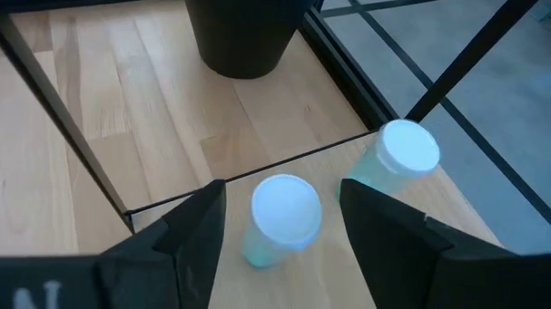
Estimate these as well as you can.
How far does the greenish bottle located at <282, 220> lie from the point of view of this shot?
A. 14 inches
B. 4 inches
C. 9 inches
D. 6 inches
B
